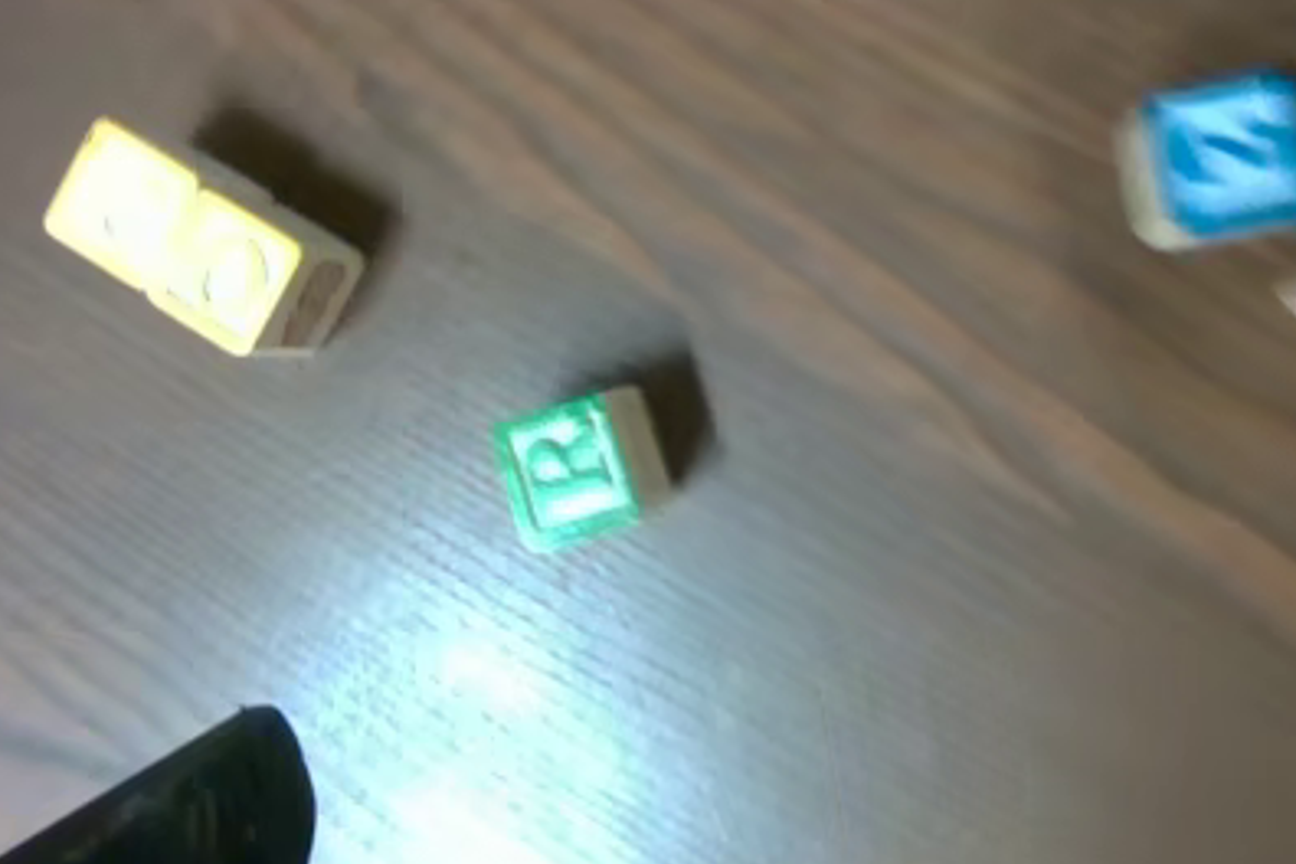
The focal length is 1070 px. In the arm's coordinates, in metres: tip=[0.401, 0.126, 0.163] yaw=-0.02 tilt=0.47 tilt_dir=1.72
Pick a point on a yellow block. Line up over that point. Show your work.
Yellow block: at (126, 191)
Where the gripper would land: (868, 541)
Error right in the image ≈ -0.173 m
Error up in the image ≈ 0.082 m
Image right, in the arm's axes = (cos(yaw), sin(yaw)) = (cos(-0.02), sin(-0.02)) = (1.000, -0.020)
Image up, in the arm's axes = (-sin(yaw), cos(yaw)) = (0.020, 1.000)
Move = error right × image right + error up × image up = -0.173 × (1.000, -0.020) + 0.082 × (0.020, 1.000) = (-0.171, 0.085) m
Target = tip + move = (0.401, 0.126) + (-0.171, 0.085) = (0.230, 0.211) m
Distance to move = √((-0.171)² + 0.085²) = 0.191 m
Lined up already (within 0.02 m)? 0.191 ≥ 0.02, so no
